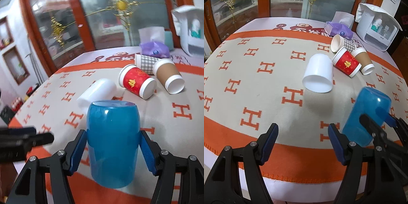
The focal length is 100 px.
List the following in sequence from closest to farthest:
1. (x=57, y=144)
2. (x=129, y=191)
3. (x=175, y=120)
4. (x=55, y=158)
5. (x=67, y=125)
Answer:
(x=55, y=158)
(x=129, y=191)
(x=175, y=120)
(x=57, y=144)
(x=67, y=125)

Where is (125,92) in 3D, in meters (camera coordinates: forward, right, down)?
(0.293, 0.069, -0.029)

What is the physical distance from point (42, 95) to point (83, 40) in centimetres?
62.4

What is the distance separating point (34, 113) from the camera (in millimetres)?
376

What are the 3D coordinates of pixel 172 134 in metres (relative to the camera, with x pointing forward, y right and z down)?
(0.159, 0.136, 0.064)

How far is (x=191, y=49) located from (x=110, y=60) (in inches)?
18.55

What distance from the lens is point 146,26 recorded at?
1.772 feet

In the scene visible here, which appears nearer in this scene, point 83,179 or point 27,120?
point 83,179

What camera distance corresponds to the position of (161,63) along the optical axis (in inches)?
9.54

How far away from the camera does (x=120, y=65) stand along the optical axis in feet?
1.448

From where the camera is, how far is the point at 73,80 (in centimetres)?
46.1

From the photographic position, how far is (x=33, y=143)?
0.111 meters

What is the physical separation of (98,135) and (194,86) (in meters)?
0.327

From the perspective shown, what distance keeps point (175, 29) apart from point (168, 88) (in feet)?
1.938

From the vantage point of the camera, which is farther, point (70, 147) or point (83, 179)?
point (83, 179)

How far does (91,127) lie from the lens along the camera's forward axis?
0.107 metres

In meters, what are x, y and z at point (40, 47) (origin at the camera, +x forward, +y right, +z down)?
(1.059, -0.852, -0.740)

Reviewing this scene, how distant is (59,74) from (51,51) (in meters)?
0.871

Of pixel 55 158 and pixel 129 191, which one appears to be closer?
pixel 55 158

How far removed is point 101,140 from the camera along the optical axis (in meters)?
0.099

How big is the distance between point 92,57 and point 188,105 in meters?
0.637

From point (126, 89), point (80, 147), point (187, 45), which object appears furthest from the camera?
point (187, 45)

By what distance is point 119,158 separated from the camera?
0.096 m
